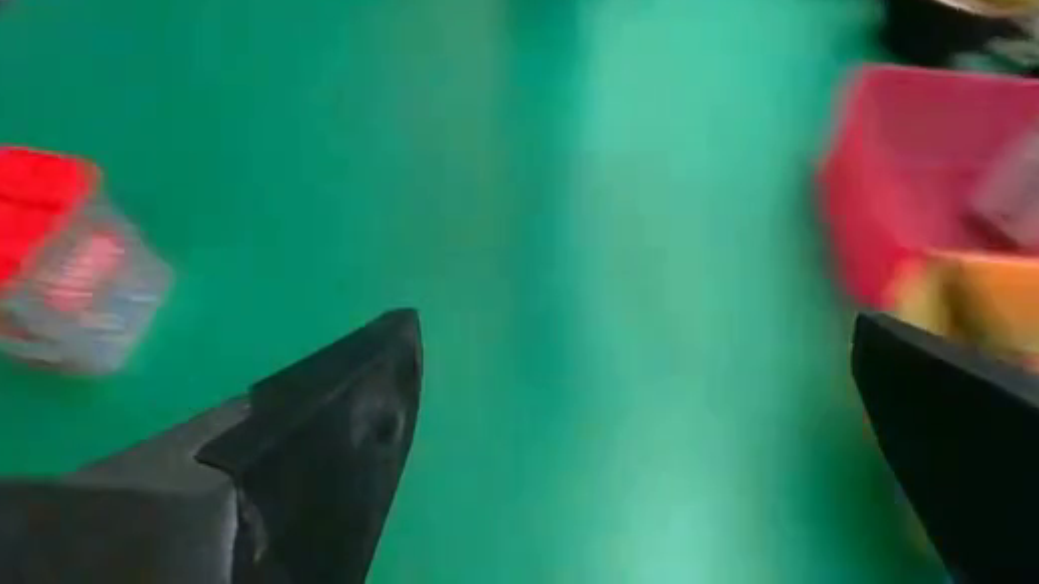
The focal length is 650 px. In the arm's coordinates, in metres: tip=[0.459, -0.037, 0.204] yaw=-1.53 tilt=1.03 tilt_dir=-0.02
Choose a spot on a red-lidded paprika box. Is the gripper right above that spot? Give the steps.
Red-lidded paprika box: pixel (49, 275)
Spot straight below the gripper: (562, 574)
Error right in the picture ≈ -0.209 m
Error up in the picture ≈ 0.088 m
Picture right, in the arm's axes = (cos(yaw), sin(yaw)) = (cos(-1.53), sin(-1.53)) = (0.041, -0.999)
Picture up, in the arm's axes = (-sin(yaw), cos(yaw)) = (0.999, 0.041)
Move = error right × picture right + error up × picture up = -0.209 × (0.041, -0.999) + 0.088 × (0.999, 0.041) = (0.079, 0.212) m
Target = tip + move = (0.459, -0.037) + (0.079, 0.212) = (0.538, 0.175) m
Length of the move = √(0.079² + 0.212²) = 0.226 m
Lined up (within 0.02 m)? 0.226 ≥ 0.02, so no
